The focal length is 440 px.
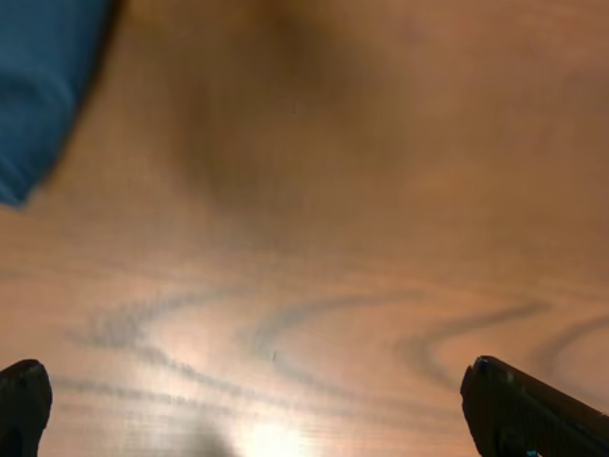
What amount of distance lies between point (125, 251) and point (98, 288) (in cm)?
3.0

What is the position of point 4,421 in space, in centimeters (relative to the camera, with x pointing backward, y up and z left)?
(-7.4, -3.5, 5.4)

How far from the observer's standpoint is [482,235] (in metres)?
0.327

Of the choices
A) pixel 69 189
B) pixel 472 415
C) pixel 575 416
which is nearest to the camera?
pixel 575 416

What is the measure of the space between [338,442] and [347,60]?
266mm

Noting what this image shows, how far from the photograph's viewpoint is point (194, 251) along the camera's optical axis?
0.958 ft

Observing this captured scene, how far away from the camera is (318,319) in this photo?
30.7cm

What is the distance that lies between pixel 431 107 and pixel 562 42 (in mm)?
110

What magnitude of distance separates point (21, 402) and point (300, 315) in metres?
0.233

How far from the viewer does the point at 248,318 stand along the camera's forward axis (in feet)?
0.979

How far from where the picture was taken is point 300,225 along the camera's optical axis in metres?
0.304

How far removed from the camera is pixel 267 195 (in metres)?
0.300

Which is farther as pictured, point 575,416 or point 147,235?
point 147,235

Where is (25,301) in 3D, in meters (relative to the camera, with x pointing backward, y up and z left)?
(-0.272, -0.049, 0.184)

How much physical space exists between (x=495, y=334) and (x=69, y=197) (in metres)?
0.311

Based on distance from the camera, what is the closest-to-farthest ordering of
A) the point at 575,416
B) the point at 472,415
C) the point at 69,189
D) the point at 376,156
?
the point at 575,416 → the point at 472,415 → the point at 69,189 → the point at 376,156

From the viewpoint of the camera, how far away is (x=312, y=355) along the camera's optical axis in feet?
1.005

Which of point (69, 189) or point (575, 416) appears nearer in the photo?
point (575, 416)

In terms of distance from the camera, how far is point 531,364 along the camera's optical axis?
33.4cm

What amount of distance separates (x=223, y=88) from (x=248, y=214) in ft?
0.287

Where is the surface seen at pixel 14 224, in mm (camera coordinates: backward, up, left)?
(-271, 3, 192)

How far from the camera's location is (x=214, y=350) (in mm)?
294

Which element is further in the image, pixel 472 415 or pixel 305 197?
pixel 305 197
